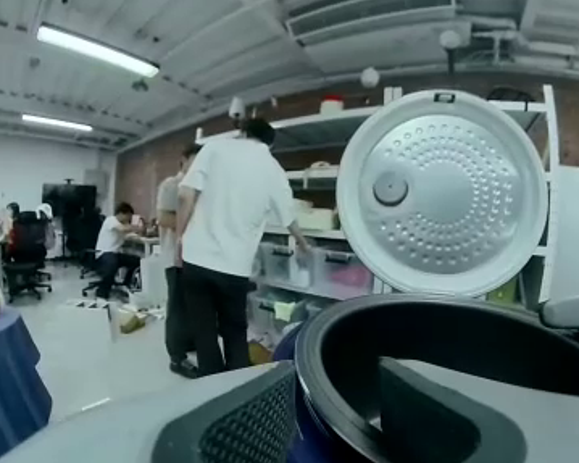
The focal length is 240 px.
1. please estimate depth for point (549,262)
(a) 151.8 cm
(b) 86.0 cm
b
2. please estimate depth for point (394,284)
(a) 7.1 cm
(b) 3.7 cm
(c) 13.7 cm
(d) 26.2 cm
d
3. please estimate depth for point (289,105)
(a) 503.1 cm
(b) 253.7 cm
b
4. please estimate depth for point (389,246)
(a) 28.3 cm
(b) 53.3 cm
a
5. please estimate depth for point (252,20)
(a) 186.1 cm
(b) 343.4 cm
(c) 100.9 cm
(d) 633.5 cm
a
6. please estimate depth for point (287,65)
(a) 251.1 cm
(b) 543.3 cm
a
